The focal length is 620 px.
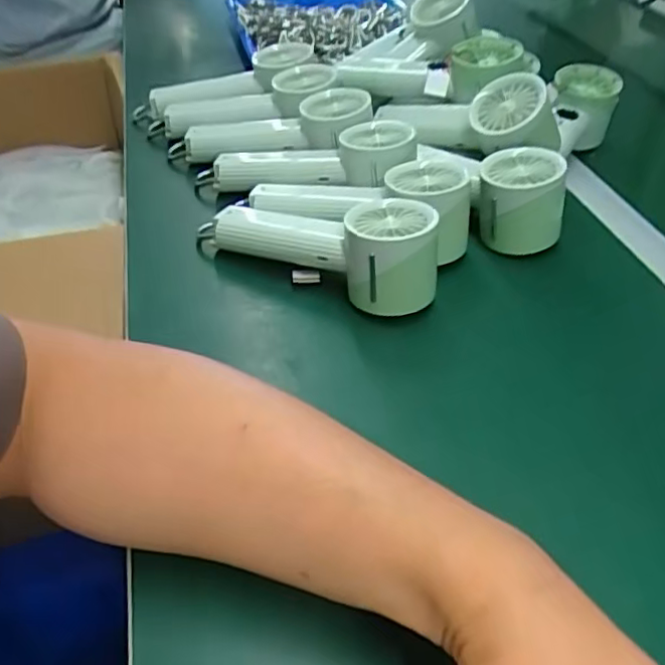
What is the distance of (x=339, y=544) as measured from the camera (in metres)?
0.237

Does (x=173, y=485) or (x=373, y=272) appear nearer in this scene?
(x=173, y=485)

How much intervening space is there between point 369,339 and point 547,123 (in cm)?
23.3

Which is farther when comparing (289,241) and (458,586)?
(289,241)

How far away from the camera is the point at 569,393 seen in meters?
0.419

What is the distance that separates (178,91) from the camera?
635 mm

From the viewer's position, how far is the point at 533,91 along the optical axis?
1.624 feet

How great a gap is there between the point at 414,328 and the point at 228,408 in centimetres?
18.9

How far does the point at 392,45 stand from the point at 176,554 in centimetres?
57.6

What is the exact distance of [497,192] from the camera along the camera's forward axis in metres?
0.461

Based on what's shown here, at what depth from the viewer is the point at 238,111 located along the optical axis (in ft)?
1.974

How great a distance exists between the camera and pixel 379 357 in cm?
41.5

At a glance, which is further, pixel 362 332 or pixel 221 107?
pixel 221 107

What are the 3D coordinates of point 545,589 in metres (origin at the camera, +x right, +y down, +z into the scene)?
(0.074, 0.089, 0.215)

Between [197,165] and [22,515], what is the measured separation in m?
0.521

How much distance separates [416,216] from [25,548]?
692 millimetres

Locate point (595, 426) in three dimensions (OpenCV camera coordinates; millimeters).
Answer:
(173, 62, 409)

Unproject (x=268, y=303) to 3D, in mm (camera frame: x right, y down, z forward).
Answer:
(-47, -21, 454)

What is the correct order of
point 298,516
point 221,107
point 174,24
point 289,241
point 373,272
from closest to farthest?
point 298,516, point 373,272, point 289,241, point 221,107, point 174,24

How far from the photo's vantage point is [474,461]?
41.6 centimetres

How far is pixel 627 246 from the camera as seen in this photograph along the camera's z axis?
459 millimetres

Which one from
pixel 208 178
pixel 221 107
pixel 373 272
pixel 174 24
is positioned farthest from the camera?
pixel 174 24

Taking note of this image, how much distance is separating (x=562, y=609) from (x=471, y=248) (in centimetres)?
33.0
